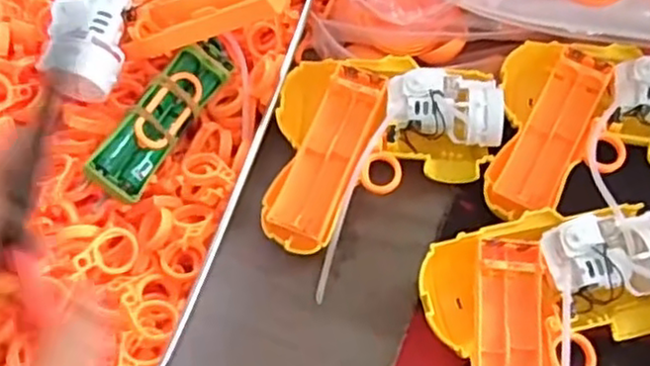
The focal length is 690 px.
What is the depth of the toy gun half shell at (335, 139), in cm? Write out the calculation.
Edge pixels: (290, 159), (491, 158)
Actual size ≈ 12.0 cm
Apparent size = sqrt((491 - 290)^2 + (159 - 158)^2) = 201 px
Depth = focal length * actual size / apparent size = 690 * 12.0 / 201 = 41.2 cm
